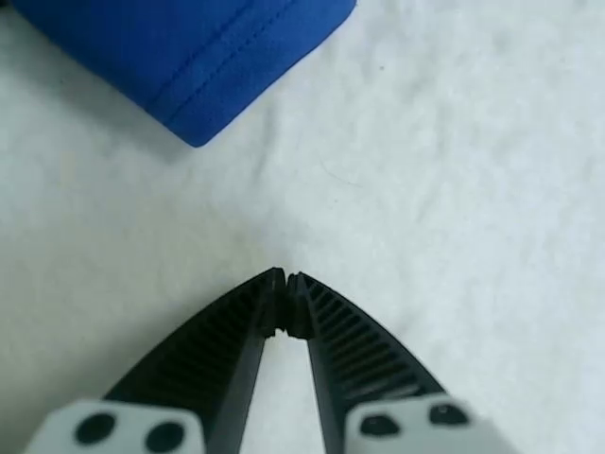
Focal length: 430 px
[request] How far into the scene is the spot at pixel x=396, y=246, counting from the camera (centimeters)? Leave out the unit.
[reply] 13.9
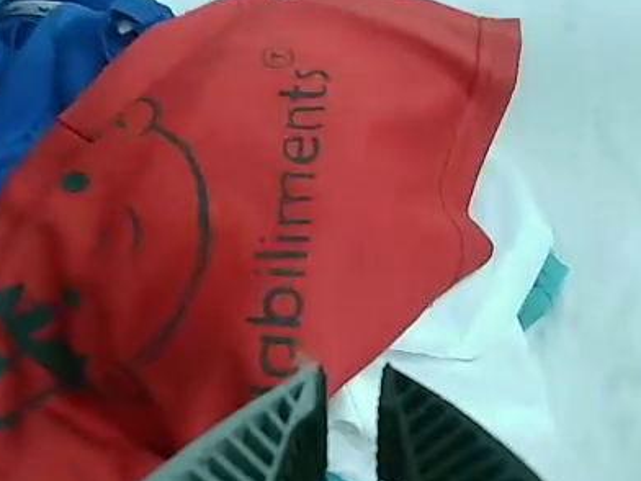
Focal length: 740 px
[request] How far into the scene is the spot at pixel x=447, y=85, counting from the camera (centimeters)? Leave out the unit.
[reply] 29.0
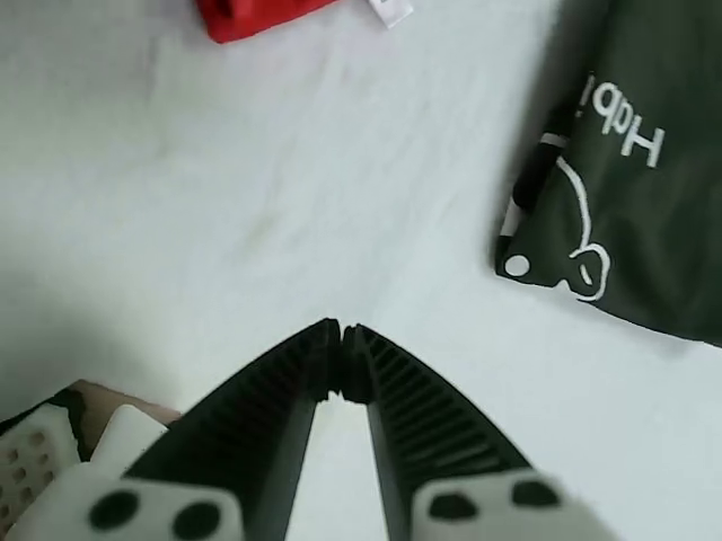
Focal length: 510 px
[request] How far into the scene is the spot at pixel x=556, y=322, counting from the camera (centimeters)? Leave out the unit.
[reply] 26.2
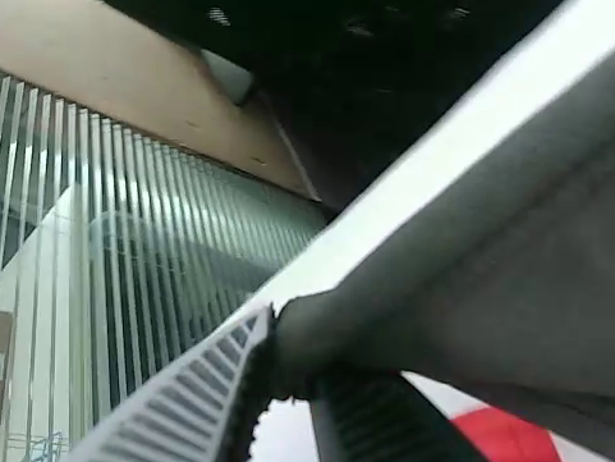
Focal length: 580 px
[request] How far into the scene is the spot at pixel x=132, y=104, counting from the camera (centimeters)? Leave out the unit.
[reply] 93.1
